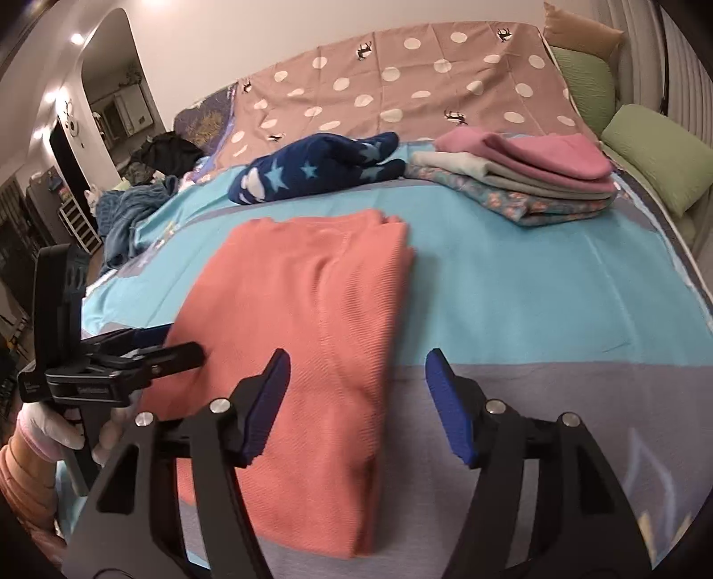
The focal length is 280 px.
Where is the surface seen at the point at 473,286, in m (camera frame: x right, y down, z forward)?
(0.087, 0.003, 0.192)

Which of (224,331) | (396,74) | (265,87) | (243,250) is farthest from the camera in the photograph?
(265,87)

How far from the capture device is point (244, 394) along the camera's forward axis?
0.266ft

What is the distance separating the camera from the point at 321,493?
109mm

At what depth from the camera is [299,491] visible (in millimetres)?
112

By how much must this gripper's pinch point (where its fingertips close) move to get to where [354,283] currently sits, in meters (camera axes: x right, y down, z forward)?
(-0.003, -0.035, 0.053)

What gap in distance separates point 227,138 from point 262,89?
285 mm

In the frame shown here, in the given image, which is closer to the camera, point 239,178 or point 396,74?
point 239,178

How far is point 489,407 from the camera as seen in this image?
0.071 m

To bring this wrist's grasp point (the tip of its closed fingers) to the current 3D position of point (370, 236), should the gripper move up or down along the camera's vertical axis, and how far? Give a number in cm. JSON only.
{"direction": "up", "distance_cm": 7.3}

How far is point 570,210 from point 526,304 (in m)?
0.155

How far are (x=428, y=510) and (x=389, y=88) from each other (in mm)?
1095

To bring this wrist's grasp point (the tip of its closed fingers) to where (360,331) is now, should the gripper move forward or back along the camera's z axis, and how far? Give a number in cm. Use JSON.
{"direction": "forward", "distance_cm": 3.1}

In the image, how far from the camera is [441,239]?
0.785ft

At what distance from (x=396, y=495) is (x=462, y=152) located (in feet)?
1.033

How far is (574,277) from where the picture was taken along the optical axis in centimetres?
17.6

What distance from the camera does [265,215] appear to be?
1.200 ft

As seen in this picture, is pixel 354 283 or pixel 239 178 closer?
pixel 354 283

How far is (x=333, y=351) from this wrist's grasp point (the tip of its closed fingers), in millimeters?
32

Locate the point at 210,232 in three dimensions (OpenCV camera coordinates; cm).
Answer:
(-22.8, -7.6, 37.6)

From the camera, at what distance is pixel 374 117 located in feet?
2.392

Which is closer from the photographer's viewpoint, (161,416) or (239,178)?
(161,416)

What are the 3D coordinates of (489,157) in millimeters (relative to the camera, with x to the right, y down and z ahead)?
(123, -116, 215)

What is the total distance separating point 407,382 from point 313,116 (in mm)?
987

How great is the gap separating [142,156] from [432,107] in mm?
1351

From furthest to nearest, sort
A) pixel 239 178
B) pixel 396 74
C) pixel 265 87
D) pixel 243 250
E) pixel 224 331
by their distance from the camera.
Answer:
pixel 265 87
pixel 396 74
pixel 239 178
pixel 243 250
pixel 224 331

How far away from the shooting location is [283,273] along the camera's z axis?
8.69 inches
